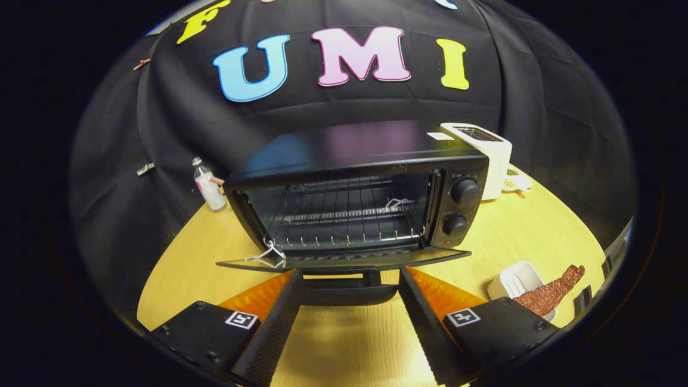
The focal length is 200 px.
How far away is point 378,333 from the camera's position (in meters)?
0.183

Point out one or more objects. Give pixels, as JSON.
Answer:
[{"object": "tabletop", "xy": [344, 341]}, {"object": "food strip", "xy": [549, 293]}, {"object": "toaster oven", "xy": [356, 204]}, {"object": "white dish", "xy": [514, 281]}]

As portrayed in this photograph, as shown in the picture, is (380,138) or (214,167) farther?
(214,167)

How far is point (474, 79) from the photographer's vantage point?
23.10 inches

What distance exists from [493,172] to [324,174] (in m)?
0.368

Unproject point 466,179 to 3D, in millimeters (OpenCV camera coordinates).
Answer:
(140, -18, 193)

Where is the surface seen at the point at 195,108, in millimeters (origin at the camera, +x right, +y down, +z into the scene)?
(-587, -381, 527)

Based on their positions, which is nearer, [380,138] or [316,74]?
[380,138]

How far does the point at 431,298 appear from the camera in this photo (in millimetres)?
91

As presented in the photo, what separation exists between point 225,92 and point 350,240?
2.423ft

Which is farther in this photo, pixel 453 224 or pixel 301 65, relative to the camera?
pixel 301 65

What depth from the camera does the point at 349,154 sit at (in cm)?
20.8

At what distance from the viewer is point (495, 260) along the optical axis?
0.774 ft

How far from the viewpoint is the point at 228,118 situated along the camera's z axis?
23.60 inches

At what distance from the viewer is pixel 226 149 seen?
655 mm

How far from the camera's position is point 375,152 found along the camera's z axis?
0.669 feet

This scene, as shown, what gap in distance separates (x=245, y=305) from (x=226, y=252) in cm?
32.9

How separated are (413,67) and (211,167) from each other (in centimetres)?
93.0
